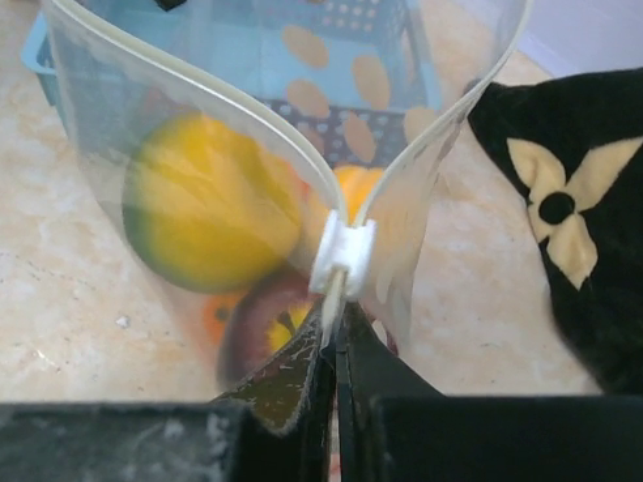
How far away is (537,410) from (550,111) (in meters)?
0.460

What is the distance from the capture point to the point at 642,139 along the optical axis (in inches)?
14.16

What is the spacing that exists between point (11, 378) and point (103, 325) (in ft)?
0.189

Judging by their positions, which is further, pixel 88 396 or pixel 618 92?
pixel 618 92

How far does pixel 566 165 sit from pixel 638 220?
94mm

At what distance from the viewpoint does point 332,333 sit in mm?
114

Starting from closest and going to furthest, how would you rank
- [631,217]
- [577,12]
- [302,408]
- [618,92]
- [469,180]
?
1. [302,408]
2. [631,217]
3. [618,92]
4. [469,180]
5. [577,12]

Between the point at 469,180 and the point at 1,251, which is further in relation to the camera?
the point at 469,180

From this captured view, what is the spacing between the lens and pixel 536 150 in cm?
45.1

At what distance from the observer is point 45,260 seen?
0.358m

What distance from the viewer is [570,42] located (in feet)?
1.967

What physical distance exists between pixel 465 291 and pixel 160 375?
0.232 m

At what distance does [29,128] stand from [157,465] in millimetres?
460

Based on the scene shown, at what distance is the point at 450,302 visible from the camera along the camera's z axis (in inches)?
15.44

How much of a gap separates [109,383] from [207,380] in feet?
0.191

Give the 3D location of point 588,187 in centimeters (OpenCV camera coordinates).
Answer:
(21.7, -4.3, 40.2)

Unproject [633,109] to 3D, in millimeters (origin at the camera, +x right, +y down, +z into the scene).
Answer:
(237, -100, 373)

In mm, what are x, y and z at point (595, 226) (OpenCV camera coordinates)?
(214, -11, 387)

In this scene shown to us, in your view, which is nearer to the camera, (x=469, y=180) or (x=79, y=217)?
(x=79, y=217)

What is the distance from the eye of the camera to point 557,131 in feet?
1.414

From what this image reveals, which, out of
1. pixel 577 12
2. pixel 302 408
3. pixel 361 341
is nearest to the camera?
pixel 302 408

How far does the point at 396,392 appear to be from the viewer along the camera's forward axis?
8.1 cm

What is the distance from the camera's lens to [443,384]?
0.353m
